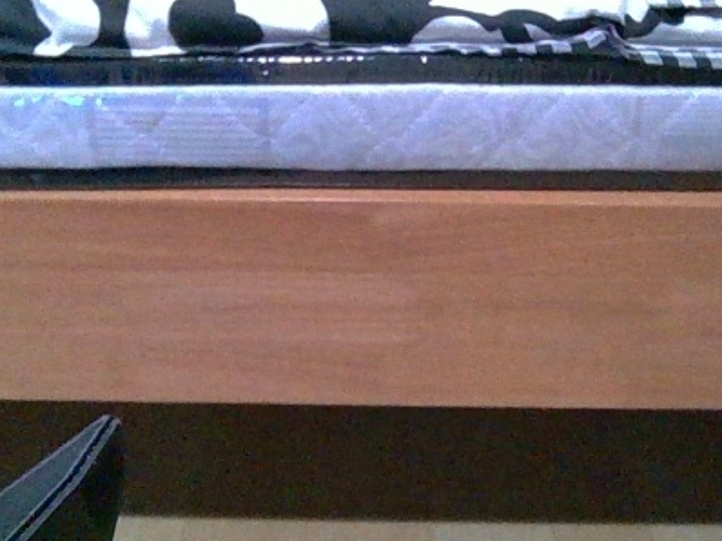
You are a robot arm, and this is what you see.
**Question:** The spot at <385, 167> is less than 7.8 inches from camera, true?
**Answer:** No.

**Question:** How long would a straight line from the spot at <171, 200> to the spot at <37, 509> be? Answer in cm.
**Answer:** They're about 38 centimeters apart.

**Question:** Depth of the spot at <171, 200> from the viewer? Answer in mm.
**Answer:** It's 448 millimeters away.

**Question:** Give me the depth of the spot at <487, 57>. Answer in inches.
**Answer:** Roughly 18 inches.

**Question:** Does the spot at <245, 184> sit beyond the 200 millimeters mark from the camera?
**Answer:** Yes.

